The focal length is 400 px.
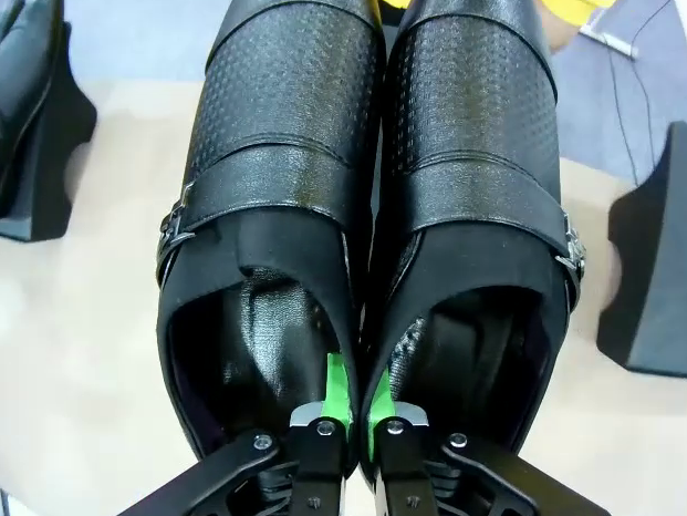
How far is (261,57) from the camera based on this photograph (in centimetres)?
12.0

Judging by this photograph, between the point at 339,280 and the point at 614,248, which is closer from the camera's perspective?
the point at 339,280

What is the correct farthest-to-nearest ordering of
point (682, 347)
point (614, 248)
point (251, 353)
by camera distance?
point (614, 248), point (682, 347), point (251, 353)

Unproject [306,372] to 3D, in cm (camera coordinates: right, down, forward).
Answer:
(-1.2, 3.7, 12.7)

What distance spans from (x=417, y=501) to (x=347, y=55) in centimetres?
13.1

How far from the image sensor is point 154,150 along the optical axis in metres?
0.40

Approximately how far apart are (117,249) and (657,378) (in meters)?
0.62

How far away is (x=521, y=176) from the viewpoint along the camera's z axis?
10.6 centimetres

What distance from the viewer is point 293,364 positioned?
0.420 ft

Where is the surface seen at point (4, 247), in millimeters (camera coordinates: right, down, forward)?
(-458, -17, 403)

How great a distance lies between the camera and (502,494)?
0.08 m

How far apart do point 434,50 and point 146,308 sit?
37.2cm

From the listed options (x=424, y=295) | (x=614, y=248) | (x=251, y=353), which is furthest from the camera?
(x=614, y=248)

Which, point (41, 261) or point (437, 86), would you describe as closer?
point (437, 86)

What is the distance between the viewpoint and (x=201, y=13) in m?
1.36

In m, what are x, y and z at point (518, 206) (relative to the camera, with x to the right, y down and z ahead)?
(0.047, -0.014, 0.101)

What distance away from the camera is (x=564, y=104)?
3.913ft

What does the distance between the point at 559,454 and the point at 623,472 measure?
103 mm

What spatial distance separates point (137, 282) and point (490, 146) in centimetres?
38.4

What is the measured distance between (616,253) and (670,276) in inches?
3.43

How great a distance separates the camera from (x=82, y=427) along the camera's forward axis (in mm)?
369

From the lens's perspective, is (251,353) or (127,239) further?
(127,239)

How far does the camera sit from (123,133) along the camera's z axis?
410mm
